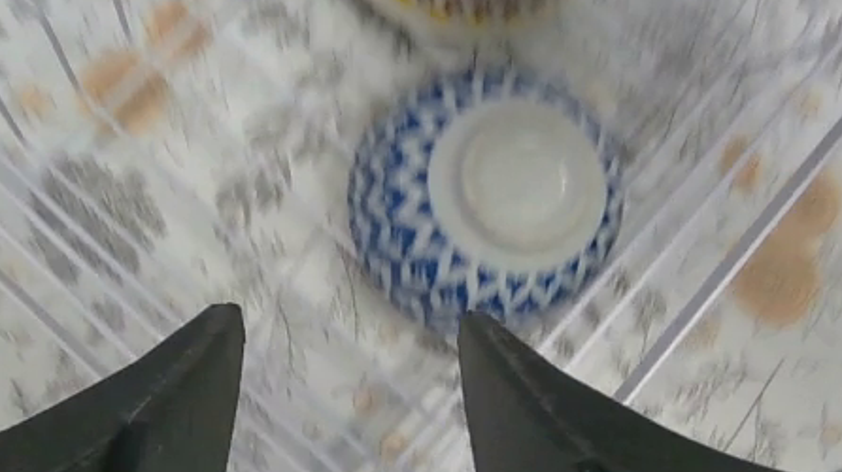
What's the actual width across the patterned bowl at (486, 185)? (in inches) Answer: Approx. 4.1 in
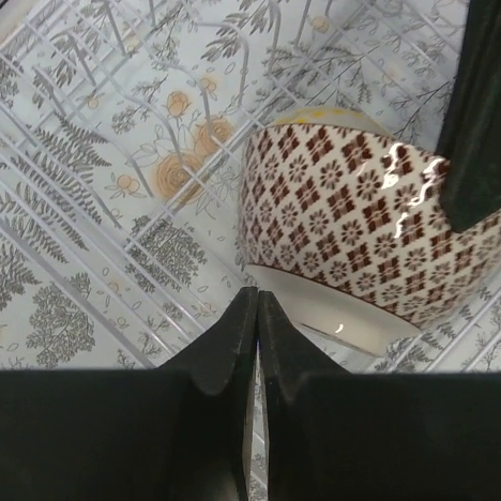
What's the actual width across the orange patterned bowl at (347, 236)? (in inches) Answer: Approx. 3.6 in
